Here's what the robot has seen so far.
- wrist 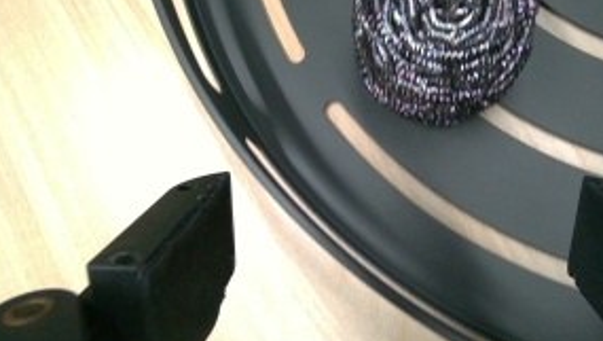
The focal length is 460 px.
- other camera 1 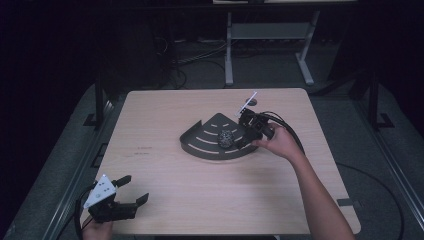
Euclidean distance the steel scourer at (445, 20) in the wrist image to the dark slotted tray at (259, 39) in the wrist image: 8.0 centimeters.
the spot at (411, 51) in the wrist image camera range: 13.3 centimeters.
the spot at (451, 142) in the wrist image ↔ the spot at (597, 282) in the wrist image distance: 8.9 centimeters.
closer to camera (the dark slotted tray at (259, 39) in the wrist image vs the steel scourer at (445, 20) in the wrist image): The steel scourer.
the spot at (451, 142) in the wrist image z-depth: 16.5 centimeters.
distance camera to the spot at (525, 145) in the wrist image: 15.8 centimeters.
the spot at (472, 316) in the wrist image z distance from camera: 15.8 centimeters.
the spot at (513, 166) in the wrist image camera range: 15.9 centimeters.
